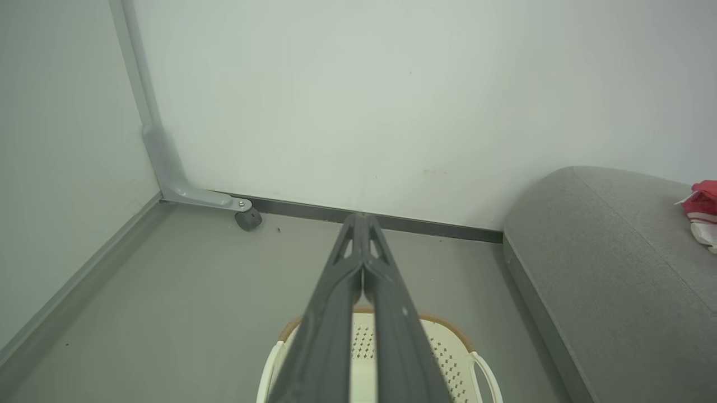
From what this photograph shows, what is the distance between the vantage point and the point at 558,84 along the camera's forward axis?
0.536m

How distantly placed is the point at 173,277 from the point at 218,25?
1.686 feet

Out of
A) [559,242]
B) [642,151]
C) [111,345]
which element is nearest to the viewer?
[111,345]

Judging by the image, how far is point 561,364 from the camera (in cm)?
49.8

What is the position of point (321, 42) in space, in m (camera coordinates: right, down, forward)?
(-0.076, -0.326, 0.494)

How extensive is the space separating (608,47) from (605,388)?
61.6 cm

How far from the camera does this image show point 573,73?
1.706 ft

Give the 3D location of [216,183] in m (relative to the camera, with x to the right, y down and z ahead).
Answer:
(-0.386, -0.085, 0.701)

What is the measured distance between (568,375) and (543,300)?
0.139 meters

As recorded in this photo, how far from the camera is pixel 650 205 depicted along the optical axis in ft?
1.499

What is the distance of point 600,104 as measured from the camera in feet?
1.833

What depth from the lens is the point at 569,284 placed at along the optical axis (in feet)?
1.634

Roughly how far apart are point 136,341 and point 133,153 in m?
0.371

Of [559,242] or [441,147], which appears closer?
[559,242]

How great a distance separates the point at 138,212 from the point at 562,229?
909 millimetres

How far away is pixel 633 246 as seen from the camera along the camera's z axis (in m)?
0.417

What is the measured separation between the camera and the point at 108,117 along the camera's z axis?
459 mm

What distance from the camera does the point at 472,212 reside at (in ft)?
2.504

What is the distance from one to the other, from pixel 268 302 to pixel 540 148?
71.9cm

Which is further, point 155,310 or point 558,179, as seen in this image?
point 558,179

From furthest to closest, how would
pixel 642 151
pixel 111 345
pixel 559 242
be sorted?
pixel 642 151
pixel 559 242
pixel 111 345

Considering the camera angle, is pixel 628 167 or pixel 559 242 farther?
pixel 628 167

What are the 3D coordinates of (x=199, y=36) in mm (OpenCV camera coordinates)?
(-308, -340, 484)
